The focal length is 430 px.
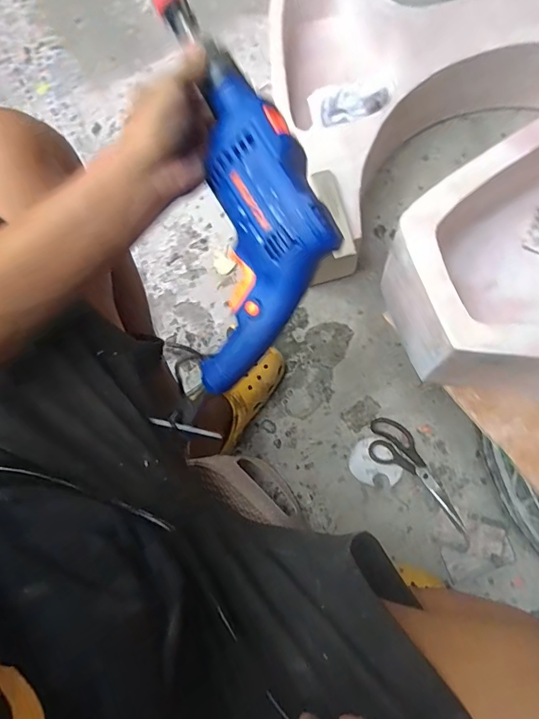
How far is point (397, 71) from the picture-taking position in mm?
824

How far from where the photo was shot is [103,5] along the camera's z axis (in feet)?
3.593

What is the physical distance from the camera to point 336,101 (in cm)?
79.3

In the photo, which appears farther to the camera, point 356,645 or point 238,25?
point 238,25

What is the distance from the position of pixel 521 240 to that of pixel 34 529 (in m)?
0.546

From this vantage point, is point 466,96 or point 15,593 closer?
point 15,593

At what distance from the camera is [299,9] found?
924 millimetres

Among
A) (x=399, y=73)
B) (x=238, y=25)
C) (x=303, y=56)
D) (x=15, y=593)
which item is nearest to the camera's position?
(x=15, y=593)

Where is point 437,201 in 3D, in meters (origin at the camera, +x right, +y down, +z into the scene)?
(0.165, -0.147, 0.413)

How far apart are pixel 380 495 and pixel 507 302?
40.0 centimetres

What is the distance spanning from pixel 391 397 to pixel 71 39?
3.475ft

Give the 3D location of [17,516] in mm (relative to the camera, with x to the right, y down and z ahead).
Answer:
(-182, 119, 331)

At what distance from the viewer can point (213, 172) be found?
1.320 feet

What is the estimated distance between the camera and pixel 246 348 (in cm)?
42.6

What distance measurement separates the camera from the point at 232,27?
1.060 metres

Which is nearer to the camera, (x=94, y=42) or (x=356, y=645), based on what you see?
(x=356, y=645)

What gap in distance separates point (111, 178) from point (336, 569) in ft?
1.219

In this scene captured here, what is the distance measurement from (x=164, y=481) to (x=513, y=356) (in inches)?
13.69

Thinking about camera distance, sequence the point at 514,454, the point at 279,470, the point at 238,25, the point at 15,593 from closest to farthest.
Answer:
the point at 15,593 → the point at 514,454 → the point at 279,470 → the point at 238,25

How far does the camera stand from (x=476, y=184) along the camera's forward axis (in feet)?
1.357

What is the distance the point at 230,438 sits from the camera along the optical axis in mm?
712

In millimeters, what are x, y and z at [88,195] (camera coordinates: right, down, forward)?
(-132, -119, 359)

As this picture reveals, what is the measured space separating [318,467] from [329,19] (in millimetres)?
880
